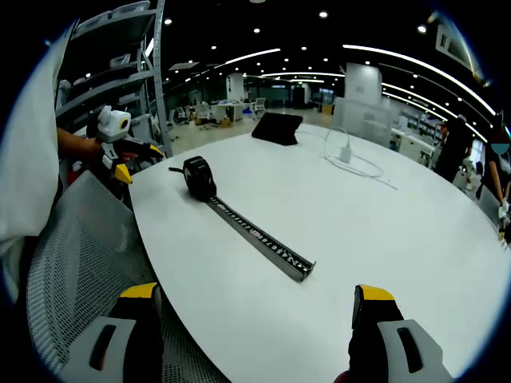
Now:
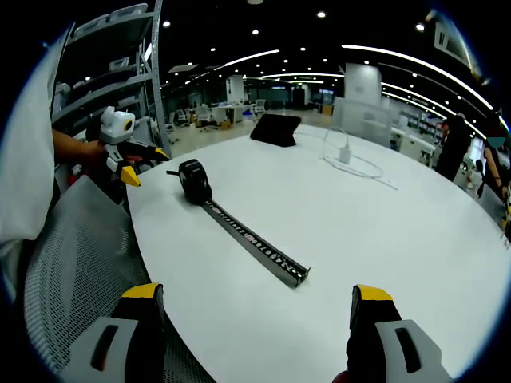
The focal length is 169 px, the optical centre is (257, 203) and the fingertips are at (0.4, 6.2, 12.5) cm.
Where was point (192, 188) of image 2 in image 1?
[197, 185]
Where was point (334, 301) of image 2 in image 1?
[337, 295]
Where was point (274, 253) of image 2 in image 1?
[280, 248]
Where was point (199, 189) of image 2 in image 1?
[203, 186]
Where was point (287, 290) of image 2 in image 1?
[292, 284]
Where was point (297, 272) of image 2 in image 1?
[303, 266]
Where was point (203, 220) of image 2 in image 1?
[207, 216]
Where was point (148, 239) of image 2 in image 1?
[150, 235]
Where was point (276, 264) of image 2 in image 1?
[282, 259]
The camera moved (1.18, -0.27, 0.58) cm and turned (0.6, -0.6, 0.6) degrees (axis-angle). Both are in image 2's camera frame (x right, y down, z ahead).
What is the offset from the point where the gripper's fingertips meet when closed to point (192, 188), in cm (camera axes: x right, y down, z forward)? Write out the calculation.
In image 1: (197, 185)
Lens distortion: small
Corrected for the turn = (197, 185) rotated by (-0.6, 0.6, -0.6) degrees = (199, 187)
Shift in x = 199 − 192 = 7 px, too small to triangulate
Depth by eye ≈ 32.8 cm
Right of the camera ≈ -13.2 cm
Down from the camera ≈ -3.1 cm
Offset = (right, down, depth) − fingertips = (-13.2, -3.1, 32.8) − (0.4, 6.2, 12.5) = (-13.6, -9.3, 20.3) cm
Would the fingertips close on that exact spot? no
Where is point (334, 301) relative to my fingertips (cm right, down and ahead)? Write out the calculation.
In image 1: (337, 295)
Lens distortion: too large to triangulate
Depth by eye ≈ 16.5 cm
Right of the camera ≈ 9.3 cm
Down from the camera ≈ 11.8 cm
Offset = (right, down, depth) − fingertips = (9.3, 11.8, 16.5) − (0.4, 6.2, 12.5) = (8.9, 5.6, 4.0) cm
Would the fingertips close on that exact spot? no
